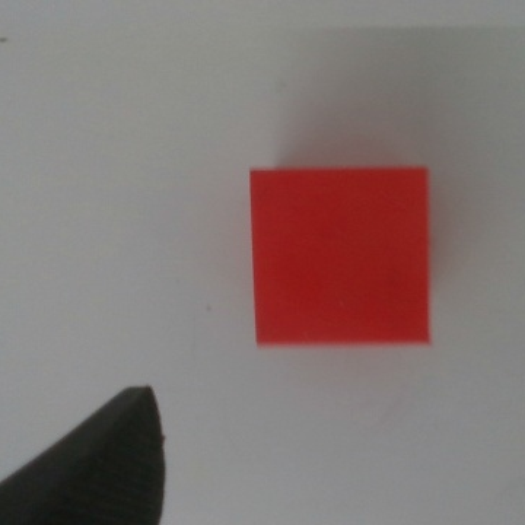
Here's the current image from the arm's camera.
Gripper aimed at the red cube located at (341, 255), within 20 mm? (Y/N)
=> Y
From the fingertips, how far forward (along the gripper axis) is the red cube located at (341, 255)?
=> 2.6 in
